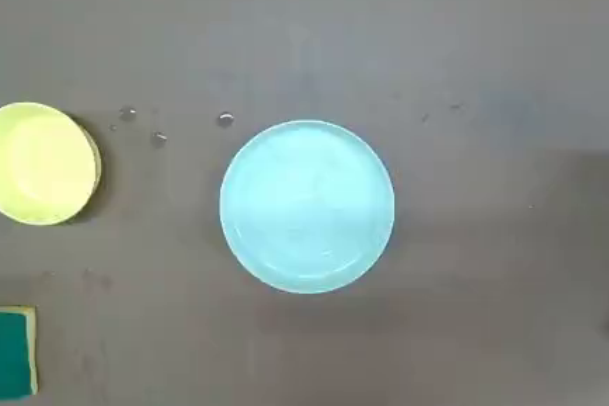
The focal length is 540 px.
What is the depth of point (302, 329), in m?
0.621
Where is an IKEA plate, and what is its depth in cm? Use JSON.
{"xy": [308, 205], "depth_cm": 58.7}
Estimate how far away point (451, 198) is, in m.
0.595
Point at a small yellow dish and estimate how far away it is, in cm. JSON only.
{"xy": [35, 163], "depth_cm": 56.4}
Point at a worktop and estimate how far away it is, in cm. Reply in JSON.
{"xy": [484, 37], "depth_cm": 55.9}
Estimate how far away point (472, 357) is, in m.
0.637
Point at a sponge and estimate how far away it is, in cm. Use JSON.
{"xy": [0, 353], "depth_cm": 59.8}
